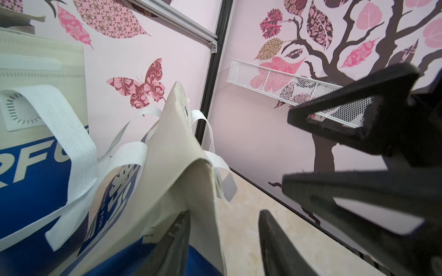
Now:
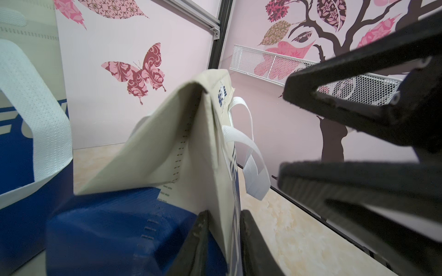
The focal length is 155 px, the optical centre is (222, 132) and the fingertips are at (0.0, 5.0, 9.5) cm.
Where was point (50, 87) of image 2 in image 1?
[80, 119]
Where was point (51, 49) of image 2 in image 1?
[79, 86]
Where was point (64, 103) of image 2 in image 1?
[88, 130]
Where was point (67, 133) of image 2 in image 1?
[94, 158]
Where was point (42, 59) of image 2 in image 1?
[72, 95]
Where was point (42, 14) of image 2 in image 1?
[72, 58]
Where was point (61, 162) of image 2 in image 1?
[88, 182]
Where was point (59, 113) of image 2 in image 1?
[89, 142]
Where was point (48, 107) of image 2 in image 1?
[81, 138]
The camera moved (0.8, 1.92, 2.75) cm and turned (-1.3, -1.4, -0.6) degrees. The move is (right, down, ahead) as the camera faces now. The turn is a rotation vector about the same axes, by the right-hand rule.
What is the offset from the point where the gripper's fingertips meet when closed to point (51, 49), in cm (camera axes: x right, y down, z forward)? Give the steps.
Same point in image 1: (79, 86)
Lens distortion: small
Corrected for the turn = (79, 86) rotated by (1.3, 1.4, 0.6) degrees = (85, 82)
Shift in x = 85 - 51 = 34 px
Pixels from centre = 85 - 222 = -137 px
Depth = (focal length · move right - pixels from centre · move ahead) / shift = (155 · 0.8 - (-137) · 2.75) / 34 = (124 - (-376.75)) / 34 = 500.75 / 34 = 14.7 cm
Right of the camera ≈ -16.3 cm
Down from the camera ≈ -7.4 cm
Offset = (right, down, depth) - fingertips = (-16.3, -7.4, 14.7) - (0.0, 5.0, 9.5) = (-16.3, -12.4, 5.2) cm
If I closed now, would that point be between the fingertips? no
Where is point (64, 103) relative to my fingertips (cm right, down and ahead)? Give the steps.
Same point in image 1: (88, 130)
Lens distortion: small
Corrected for the turn = (88, 130) rotated by (1.3, 1.4, 0.6) degrees = (94, 125)
Shift in x = 94 - 64 = 30 px
Pixels from centre = 94 - 222 = -128 px
Depth = (focal length · move right - pixels from centre · move ahead) / shift = (155 · 0.8 - (-128) · 2.75) / 30 = (124 - (-352)) / 30 = 476 / 30 = 15.9 cm
Right of the camera ≈ -16.3 cm
Down from the camera ≈ -2.8 cm
Offset = (right, down, depth) - fingertips = (-16.3, -2.8, 15.9) - (0.0, 5.0, 9.5) = (-16.3, -7.8, 6.4) cm
If I closed now, would that point be between the fingertips? no
